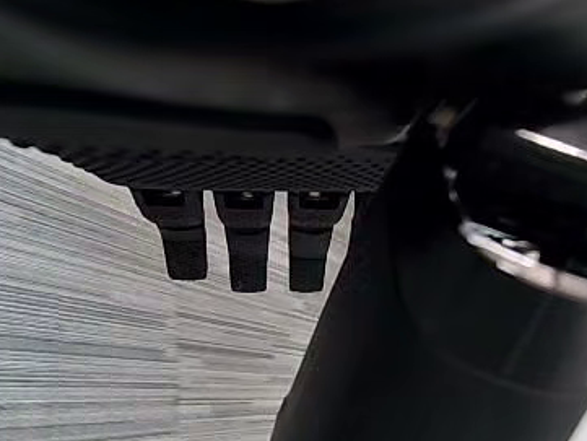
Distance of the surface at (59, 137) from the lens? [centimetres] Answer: 7.0 cm.
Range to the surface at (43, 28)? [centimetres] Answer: Around 5.1 cm.
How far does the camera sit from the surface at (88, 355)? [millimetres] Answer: It's roughly 825 mm from the lens.
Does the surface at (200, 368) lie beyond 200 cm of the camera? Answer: No
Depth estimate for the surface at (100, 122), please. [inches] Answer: 2.5 in.
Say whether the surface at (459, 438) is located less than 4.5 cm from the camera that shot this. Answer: No
